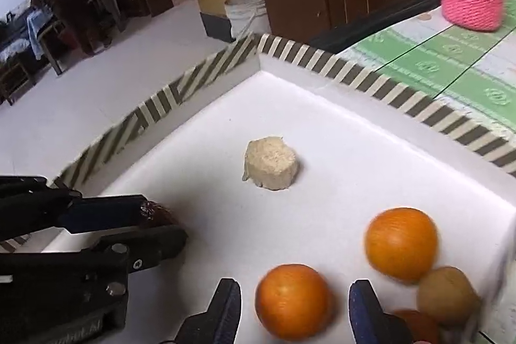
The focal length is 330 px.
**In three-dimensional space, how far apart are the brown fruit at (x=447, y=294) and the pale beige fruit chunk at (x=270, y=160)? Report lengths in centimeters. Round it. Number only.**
11

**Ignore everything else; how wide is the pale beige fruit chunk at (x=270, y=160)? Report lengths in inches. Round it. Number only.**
1

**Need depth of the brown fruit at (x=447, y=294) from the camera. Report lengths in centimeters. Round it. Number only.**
12

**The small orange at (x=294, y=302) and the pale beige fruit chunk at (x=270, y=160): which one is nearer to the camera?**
small orange

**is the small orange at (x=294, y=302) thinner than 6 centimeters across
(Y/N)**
Y.

